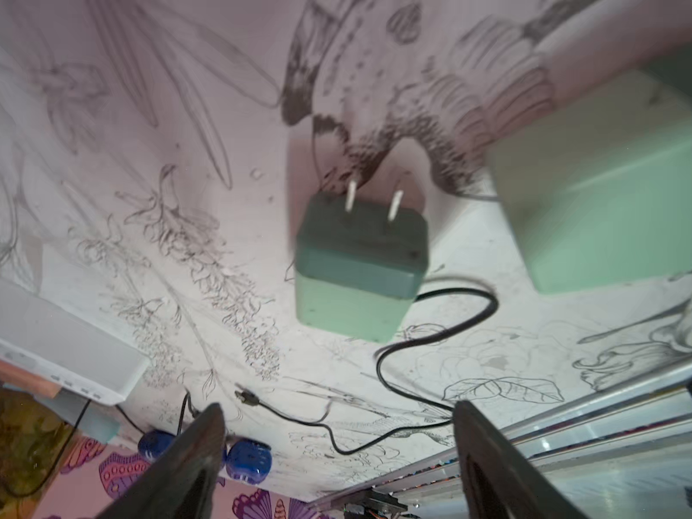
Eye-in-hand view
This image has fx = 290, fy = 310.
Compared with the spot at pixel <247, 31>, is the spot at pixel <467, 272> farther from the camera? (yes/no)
yes
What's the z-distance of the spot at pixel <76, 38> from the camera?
3.2 inches
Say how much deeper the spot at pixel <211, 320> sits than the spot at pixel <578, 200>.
4.5 inches
